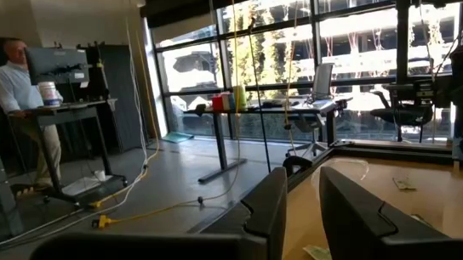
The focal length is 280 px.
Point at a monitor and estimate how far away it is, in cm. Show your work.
Location: (57, 65)
Opposite edges: (57, 48), (57, 82)
Size in pixels = 82 - 48 = 34 px
True size ≈ 29.8 cm
Depth = focal length · true size / size in pixels = 280 · 29.8 / 34 = 245.4 cm
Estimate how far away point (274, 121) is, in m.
3.615
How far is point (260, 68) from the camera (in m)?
3.585
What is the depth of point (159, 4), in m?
4.027
